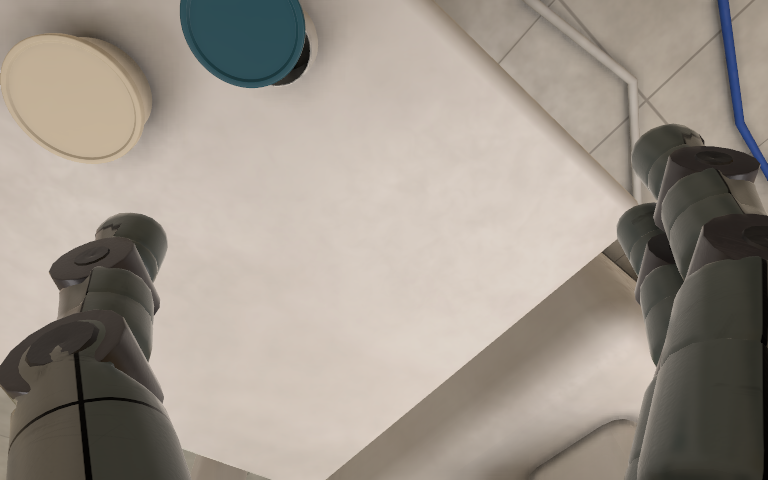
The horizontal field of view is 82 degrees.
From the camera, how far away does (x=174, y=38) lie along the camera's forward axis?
0.46m

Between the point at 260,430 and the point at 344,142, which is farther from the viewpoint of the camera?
the point at 260,430

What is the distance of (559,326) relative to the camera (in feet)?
4.24

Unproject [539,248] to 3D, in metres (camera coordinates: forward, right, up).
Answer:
(0.640, 0.224, -0.012)

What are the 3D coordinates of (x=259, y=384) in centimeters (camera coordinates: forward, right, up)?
(74.3, -20.9, -24.2)

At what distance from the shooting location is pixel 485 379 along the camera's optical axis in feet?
4.64

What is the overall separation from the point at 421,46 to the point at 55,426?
492 mm

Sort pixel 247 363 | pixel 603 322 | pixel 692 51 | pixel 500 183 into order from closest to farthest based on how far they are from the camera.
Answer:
pixel 500 183
pixel 247 363
pixel 603 322
pixel 692 51

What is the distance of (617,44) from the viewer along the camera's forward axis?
1.29m

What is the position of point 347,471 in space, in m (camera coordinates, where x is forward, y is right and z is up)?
(1.737, -0.143, -0.906)

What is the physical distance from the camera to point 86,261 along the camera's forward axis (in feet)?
0.34

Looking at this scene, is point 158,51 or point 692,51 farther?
point 692,51

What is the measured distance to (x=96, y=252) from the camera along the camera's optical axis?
0.350 feet

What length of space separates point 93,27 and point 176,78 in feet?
0.28

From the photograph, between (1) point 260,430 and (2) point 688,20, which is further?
(2) point 688,20

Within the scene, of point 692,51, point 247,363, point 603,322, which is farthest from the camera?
point 692,51

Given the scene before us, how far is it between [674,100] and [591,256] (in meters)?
1.06

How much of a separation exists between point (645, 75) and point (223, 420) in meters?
1.47

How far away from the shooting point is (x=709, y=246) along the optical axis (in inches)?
2.69

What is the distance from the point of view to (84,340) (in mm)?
77

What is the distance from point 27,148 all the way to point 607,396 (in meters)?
1.41

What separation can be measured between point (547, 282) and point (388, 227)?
0.873 feet

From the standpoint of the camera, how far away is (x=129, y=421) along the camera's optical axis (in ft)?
0.21
